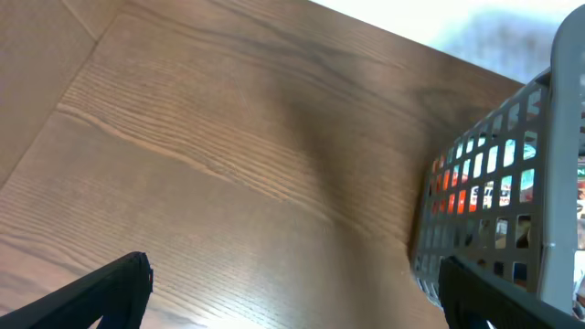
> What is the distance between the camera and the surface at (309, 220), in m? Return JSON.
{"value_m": 0.439}
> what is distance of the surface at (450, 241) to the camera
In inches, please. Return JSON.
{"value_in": 12.8}
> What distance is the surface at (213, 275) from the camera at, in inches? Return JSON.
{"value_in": 16.1}
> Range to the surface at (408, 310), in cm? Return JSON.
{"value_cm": 41.9}
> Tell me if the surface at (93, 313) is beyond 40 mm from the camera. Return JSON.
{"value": true}
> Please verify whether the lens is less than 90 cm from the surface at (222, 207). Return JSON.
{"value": true}
